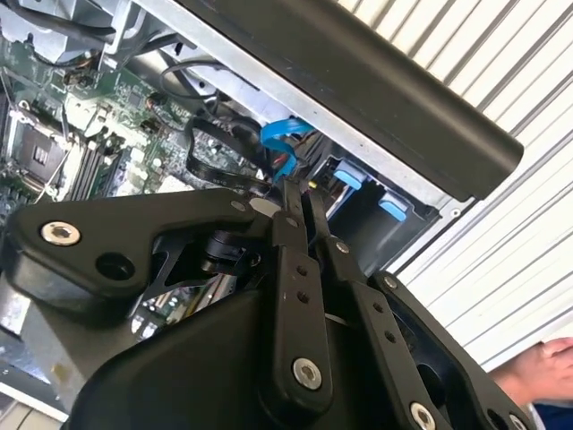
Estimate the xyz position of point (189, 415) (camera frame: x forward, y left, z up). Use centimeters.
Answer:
(5.6, 1.5, -3.2)

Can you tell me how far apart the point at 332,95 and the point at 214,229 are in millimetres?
97

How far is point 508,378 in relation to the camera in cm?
60.7

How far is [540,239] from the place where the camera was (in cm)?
35.0

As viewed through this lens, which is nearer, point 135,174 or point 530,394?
point 135,174

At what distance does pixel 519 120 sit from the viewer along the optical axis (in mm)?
304

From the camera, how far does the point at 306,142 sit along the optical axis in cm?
25.1

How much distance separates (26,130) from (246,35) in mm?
340

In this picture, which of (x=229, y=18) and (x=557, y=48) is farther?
(x=557, y=48)

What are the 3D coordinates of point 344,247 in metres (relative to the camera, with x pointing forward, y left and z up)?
(0.128, -0.021, -0.012)

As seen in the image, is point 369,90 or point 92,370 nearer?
point 92,370

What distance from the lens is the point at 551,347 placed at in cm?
55.1

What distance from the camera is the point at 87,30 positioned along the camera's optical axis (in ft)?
0.693

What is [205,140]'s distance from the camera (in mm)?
350

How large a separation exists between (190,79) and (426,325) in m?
0.312

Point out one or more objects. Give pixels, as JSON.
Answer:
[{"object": "blue wire", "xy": [278, 147]}]

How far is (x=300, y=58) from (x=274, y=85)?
17 millimetres

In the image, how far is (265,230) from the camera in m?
0.120
